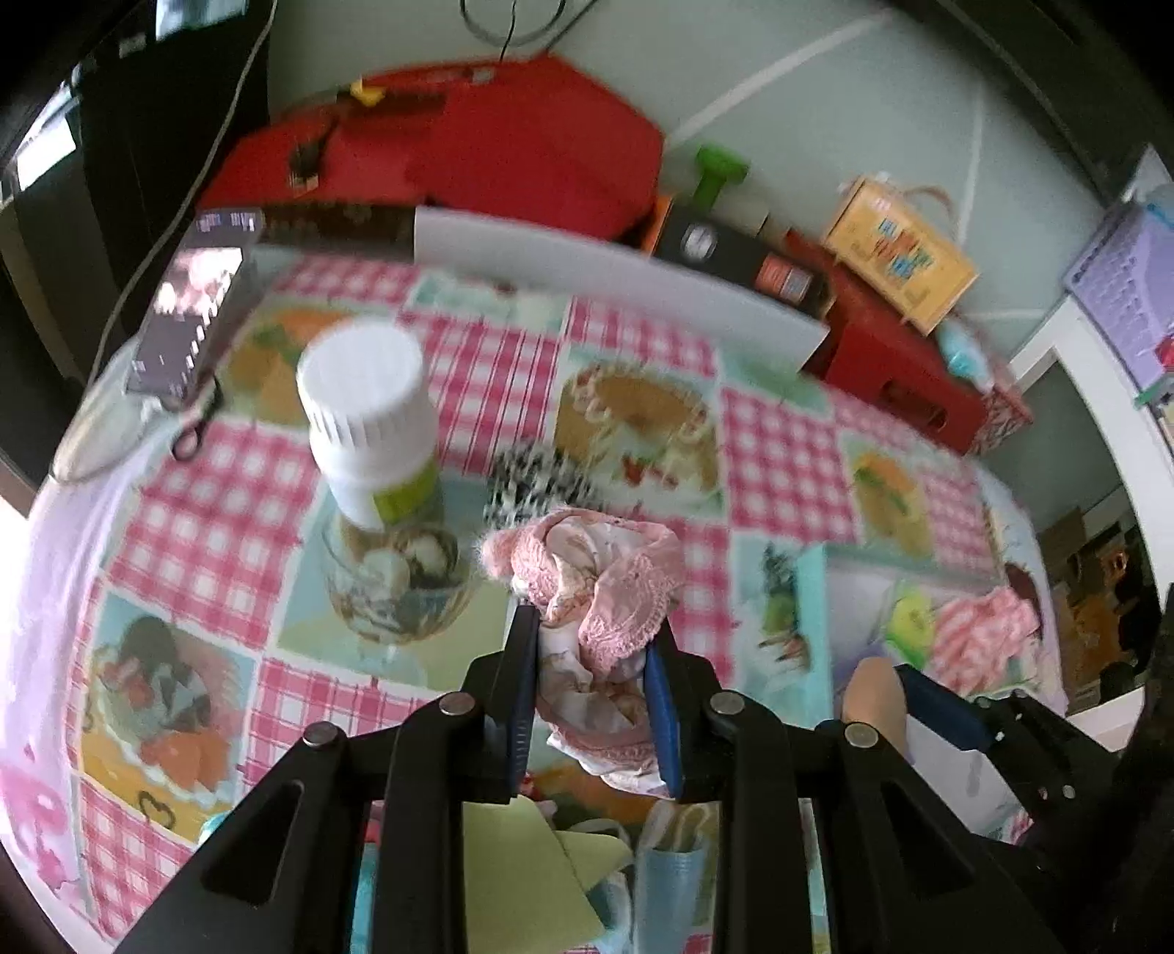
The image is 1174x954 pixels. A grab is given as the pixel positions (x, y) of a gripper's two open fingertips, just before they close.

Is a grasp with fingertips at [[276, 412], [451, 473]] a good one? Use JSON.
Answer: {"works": true}

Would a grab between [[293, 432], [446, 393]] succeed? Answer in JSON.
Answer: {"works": true}

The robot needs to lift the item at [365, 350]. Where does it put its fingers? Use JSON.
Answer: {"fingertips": [[291, 442], [452, 397]]}

